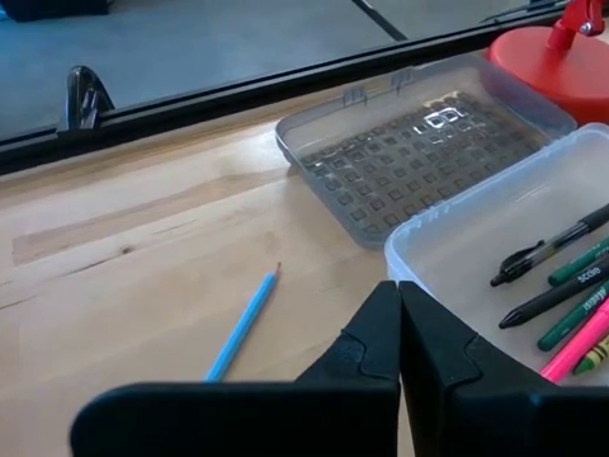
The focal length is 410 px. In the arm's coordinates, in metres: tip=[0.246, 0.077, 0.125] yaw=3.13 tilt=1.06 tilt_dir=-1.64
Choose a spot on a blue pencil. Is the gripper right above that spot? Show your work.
Blue pencil: at (241, 325)
Where the gripper would land: (360, 435)
Offset right in the image ≈ -0.070 m
Offset up in the image ≈ 0.058 m
Image right, in the arm's axes = (cos(yaw), sin(yaw)) = (cos(3.13), sin(3.13)) = (-1.000, 0.012)
Image up, in the arm's axes = (-sin(yaw), cos(yaw)) = (-0.012, -1.000)
Move = offset right · image right + offset up · image up = -0.070 · (-1.000, 0.012) + 0.058 · (-0.012, -1.000) = (0.069, -0.059) m
Target = tip + move = (0.246, 0.077) + (0.069, -0.059) = (0.315, 0.018) m
Distance to move = √(0.069² + (-0.059)²) = 0.091 m
Lined up (within 0.02 m)? 0.091 ≥ 0.02, so no
